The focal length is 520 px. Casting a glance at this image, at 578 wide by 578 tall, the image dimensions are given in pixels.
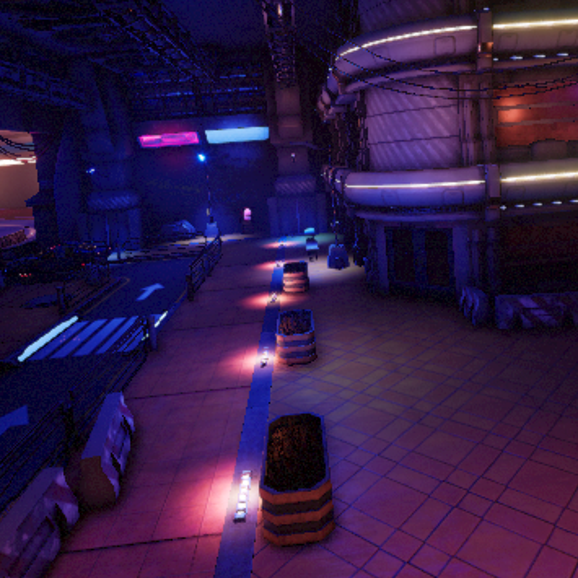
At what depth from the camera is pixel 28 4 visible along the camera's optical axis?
18727 millimetres

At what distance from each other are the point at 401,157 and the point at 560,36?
242 inches

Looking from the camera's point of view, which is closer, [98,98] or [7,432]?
[7,432]

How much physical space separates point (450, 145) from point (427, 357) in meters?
7.01

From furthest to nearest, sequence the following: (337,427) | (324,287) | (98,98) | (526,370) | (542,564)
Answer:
(98,98) → (324,287) → (526,370) → (337,427) → (542,564)

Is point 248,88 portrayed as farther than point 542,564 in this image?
Yes

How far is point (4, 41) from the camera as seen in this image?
83.8 feet

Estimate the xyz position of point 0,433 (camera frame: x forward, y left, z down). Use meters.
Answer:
(13.05, 6.38, 3.06)

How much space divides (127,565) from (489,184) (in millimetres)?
12952

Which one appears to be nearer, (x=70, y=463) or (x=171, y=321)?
(x=70, y=463)

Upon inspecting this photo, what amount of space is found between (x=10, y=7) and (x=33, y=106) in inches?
566

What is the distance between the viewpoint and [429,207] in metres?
16.5

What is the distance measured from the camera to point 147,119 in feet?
123

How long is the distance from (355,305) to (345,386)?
6463 millimetres

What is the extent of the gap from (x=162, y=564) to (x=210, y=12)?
75.4 ft

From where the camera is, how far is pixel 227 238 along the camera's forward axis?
1489 inches

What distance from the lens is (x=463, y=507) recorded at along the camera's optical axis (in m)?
8.38

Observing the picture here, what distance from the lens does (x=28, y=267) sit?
29910 millimetres

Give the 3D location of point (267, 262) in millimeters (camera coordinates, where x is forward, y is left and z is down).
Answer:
(27868, 1021, -1578)

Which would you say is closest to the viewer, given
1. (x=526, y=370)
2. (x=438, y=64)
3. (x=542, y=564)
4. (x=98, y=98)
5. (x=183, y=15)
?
(x=542, y=564)

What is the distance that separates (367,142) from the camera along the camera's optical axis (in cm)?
1860

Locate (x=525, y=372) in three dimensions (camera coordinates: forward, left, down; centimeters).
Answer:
(1236, -559, 187)

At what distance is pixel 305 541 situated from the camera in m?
8.04
